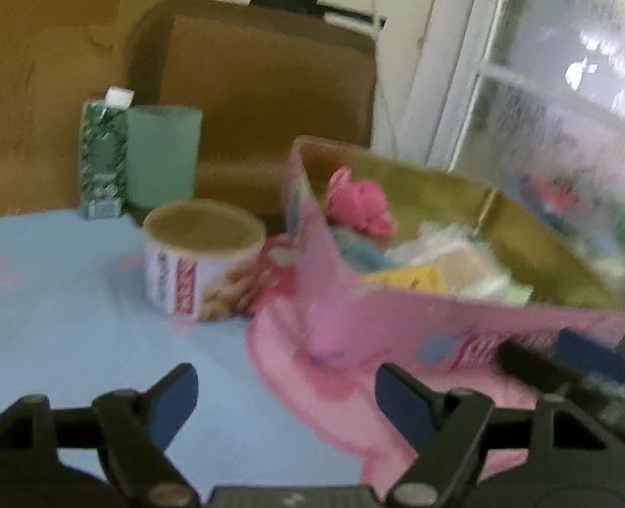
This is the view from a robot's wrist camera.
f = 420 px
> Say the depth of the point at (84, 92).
0.383 m
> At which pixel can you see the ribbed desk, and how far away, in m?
I'd need a view that shows the ribbed desk, and this one doesn't.
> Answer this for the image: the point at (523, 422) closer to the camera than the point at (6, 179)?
yes
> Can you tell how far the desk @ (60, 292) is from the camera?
0.261 m
